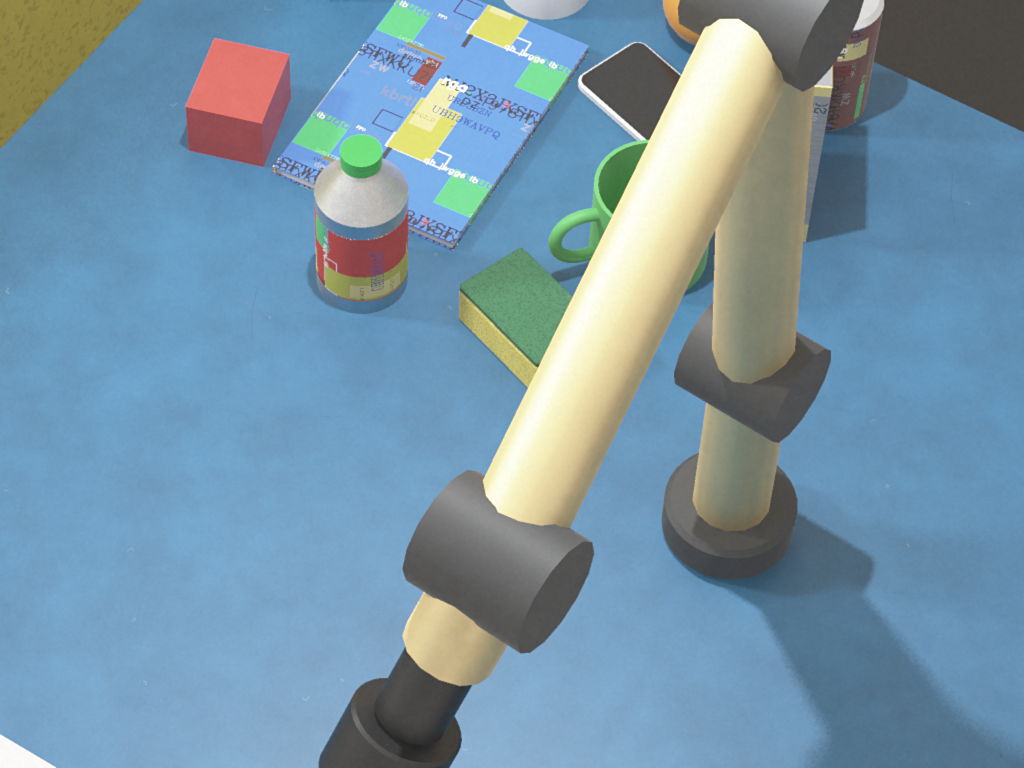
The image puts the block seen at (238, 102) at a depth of 2.37 metres.
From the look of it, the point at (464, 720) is 2.12 metres from the camera.
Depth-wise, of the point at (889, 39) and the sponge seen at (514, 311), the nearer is the sponge seen at (514, 311).
